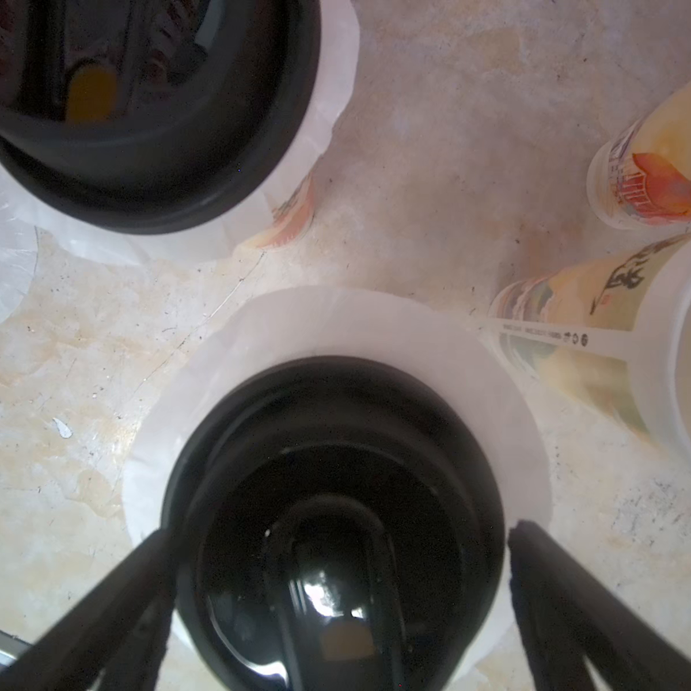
- depth at the blurred black lid at pixel column 334, row 509: 0.086 meters
- claw alignment to the blurred black lid at pixel column 334, row 509: 0.002 meters to the left, then 0.018 meters up
